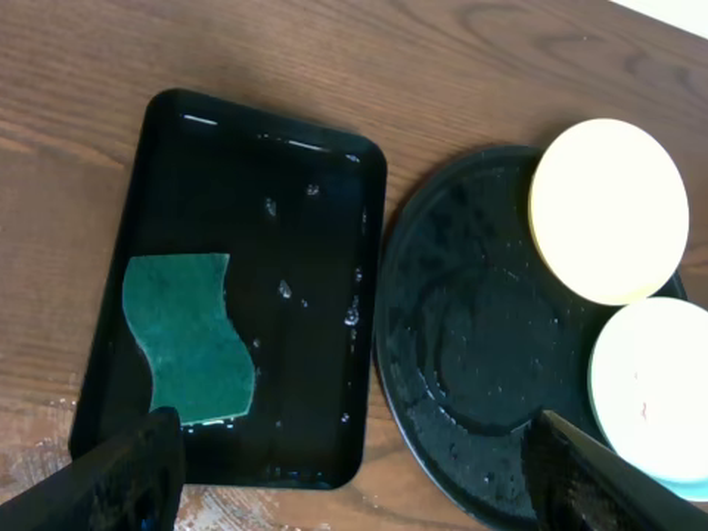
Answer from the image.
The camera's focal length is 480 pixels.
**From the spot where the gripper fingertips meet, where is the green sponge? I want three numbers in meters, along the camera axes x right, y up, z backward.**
(-0.120, -0.018, -0.250)

